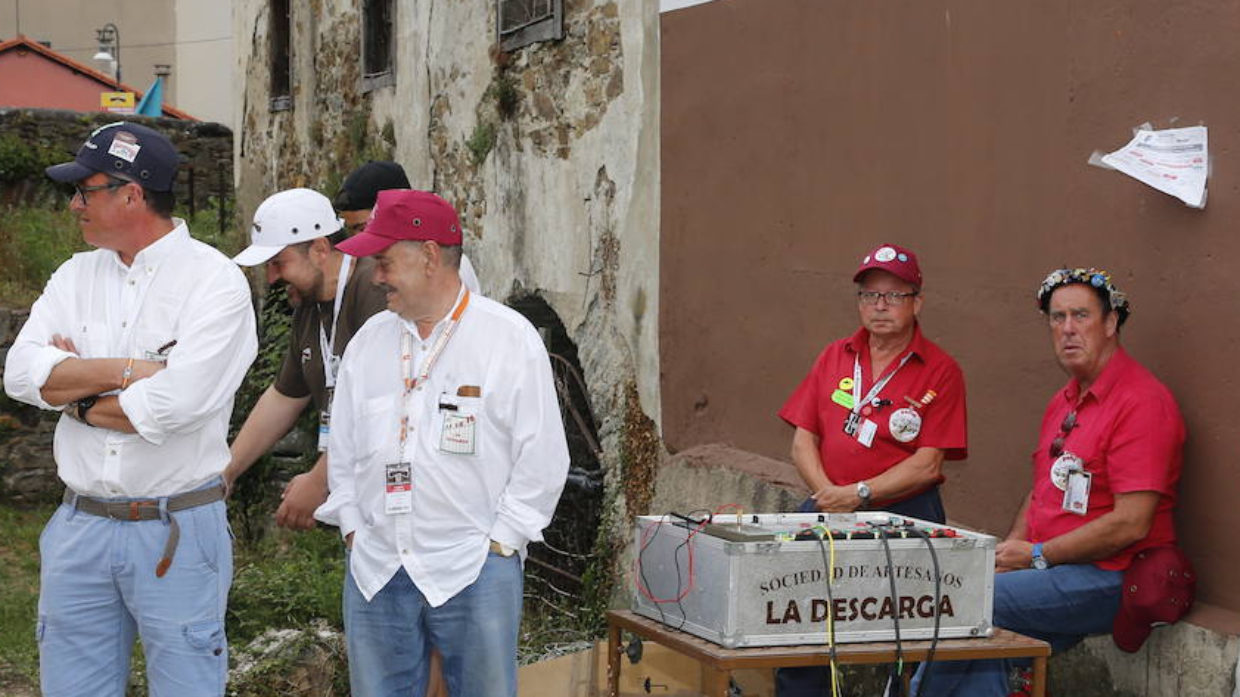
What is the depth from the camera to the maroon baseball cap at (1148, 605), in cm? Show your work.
Edges: (1142, 551), (1142, 646)
Real span across the view ≈ 26.1 cm
Span in the image = 646 − 551 = 95 px
Focal length ≈ 1770 px
Distance from the camera = focal length × real span ÷ span in the image = 1770 × 26.1 ÷ 95 = 486.3 cm
